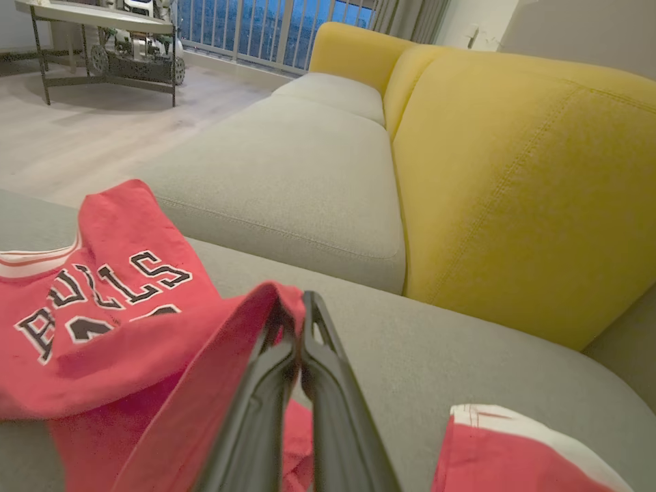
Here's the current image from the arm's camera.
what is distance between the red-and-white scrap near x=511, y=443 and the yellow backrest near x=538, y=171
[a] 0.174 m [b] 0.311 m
[b]
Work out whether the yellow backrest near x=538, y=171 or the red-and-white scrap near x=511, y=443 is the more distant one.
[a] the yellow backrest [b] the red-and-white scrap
[a]
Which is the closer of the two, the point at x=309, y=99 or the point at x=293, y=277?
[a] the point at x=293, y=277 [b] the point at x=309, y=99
[a]
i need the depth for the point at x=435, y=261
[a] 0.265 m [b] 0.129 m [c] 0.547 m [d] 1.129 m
[c]
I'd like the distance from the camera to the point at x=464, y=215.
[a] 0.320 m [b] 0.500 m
[b]
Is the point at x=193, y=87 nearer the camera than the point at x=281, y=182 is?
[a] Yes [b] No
[b]
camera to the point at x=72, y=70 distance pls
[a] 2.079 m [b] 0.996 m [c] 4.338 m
[a]
